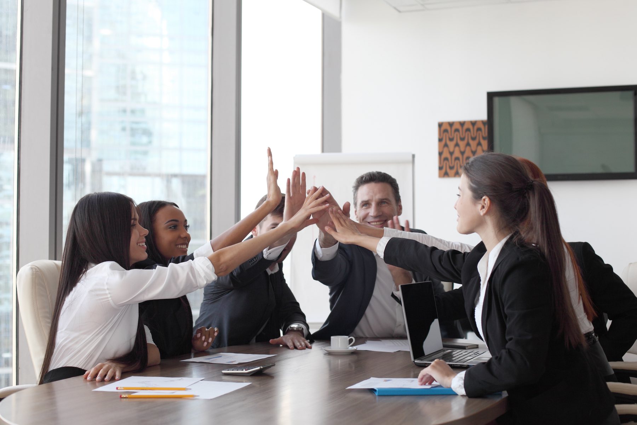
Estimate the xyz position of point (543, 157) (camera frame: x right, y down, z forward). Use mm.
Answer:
(1835, -445, 4711)

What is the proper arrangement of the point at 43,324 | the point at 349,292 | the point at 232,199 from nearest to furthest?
the point at 43,324 → the point at 349,292 → the point at 232,199

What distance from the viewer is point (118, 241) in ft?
6.44

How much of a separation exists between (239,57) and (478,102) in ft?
6.78

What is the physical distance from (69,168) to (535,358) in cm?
252

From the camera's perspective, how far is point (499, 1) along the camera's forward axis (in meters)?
4.78

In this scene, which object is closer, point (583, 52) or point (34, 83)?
point (34, 83)

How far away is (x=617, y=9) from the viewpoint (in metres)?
4.62

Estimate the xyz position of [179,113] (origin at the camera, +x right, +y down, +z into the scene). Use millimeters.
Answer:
(-963, -687, 4000)

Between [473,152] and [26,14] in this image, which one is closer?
[26,14]

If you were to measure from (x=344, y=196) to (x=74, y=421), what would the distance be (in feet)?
10.1

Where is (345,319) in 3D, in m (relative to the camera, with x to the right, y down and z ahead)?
(0.12, 0.49, 2.66)

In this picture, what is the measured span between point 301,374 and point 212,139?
9.09 feet

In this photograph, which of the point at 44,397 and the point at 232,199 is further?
the point at 232,199

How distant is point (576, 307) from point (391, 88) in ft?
12.3

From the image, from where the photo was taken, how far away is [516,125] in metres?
4.78

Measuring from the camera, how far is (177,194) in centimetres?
398

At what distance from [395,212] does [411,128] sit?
2.12 metres

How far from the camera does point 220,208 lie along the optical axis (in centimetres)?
426

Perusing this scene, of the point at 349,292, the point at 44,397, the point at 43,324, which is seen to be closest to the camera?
the point at 44,397

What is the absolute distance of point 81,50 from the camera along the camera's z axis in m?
3.14

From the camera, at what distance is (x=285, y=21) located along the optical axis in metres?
4.86

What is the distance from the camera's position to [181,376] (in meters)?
1.75
